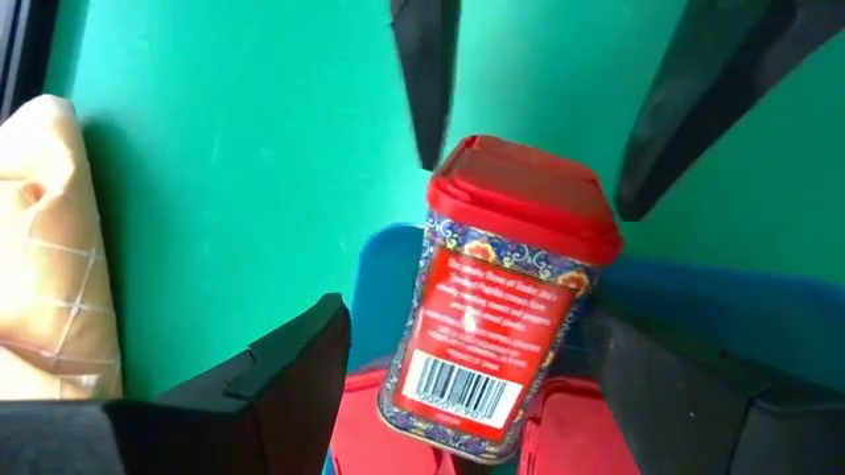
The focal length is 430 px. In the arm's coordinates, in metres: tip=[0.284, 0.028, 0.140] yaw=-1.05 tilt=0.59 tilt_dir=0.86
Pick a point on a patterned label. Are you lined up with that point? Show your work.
Patterned label: at (491, 314)
Going straight down, the gripper lands at: (465, 315)
Error right in the image ~ 0.007 m
Error up in the image ~ 0.000 m
Image right, in the arm's axes = (cos(yaw), sin(yaw)) = (cos(-1.05), sin(-1.05)) = (0.498, -0.867)
Image up, in the arm's axes = (-sin(yaw), cos(yaw)) = (0.867, 0.498)
Move = error right * image right + error up * image up = 0.007 * (0.498, -0.867) + 0.000 * (0.867, 0.498) = (0.003, -0.006) m
Target = tip + move = (0.284, 0.028) + (0.003, -0.006) = (0.287, 0.022) m
Length of the move = sqrt(0.003**2 + (-0.006)**2) = 0.007 m
Lined up (within 0.02 m)? 0.007 < 0.02, so yes
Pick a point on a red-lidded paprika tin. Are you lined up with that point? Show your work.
Red-lidded paprika tin: at (520, 239)
Going straight down, the gripper lands at: (465, 315)
Error right in the image ~ 0.015 m
Error up in the image ~ 0.016 m
Image right, in the arm's axes = (cos(yaw), sin(yaw)) = (cos(-1.05), sin(-1.05)) = (0.498, -0.867)
Image up, in the arm's axes = (-sin(yaw), cos(yaw)) = (0.867, 0.498)
Move = error right * image right + error up * image up = 0.015 * (0.498, -0.867) + 0.016 * (0.867, 0.498) = (0.021, -0.005) m
Target = tip + move = (0.284, 0.028) + (0.021, -0.005) = (0.305, 0.023) m
Length of the move = sqrt(0.021**2 + (-0.005)**2) = 0.022 m
Lined up (within 0.02 m)? 0.022 >= 0.02, so no
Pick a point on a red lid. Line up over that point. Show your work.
Red lid: at (511, 190)
Going straight down, the gripper lands at: (465, 315)
Error right in the image ~ 0.013 m
Error up in the image ~ 0.028 m
Image right, in the arm's axes = (cos(yaw), sin(yaw)) = (cos(-1.05), sin(-1.05)) = (0.498, -0.867)
Image up, in the arm's axes = (-sin(yaw), cos(yaw)) = (0.867, 0.498)
Move = error right * image right + error up * image up = 0.013 * (0.498, -0.867) + 0.028 * (0.867, 0.498) = (0.031, 0.003) m
Target = tip + move = (0.284, 0.028) + (0.031, 0.003) = (0.315, 0.031) m
Length of the move = sqrt(0.031**2 + 0.003**2) = 0.031 m
Lined up before the move (within 0.02 m)? 0.031 >= 0.02, so no
